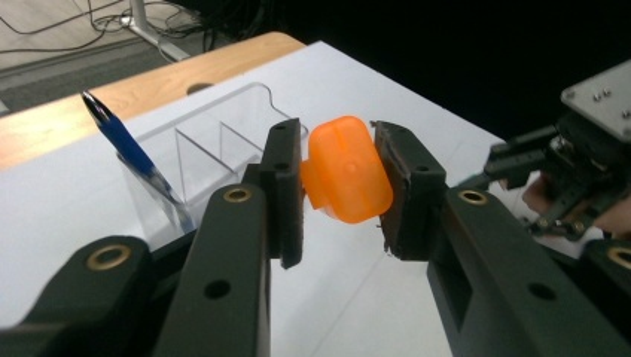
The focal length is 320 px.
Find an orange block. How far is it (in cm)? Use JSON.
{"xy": [343, 173], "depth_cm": 9.5}
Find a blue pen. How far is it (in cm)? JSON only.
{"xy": [137, 159], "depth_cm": 18.9}
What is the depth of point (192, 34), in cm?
176.2
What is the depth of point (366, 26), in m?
0.94
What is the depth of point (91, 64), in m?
1.39
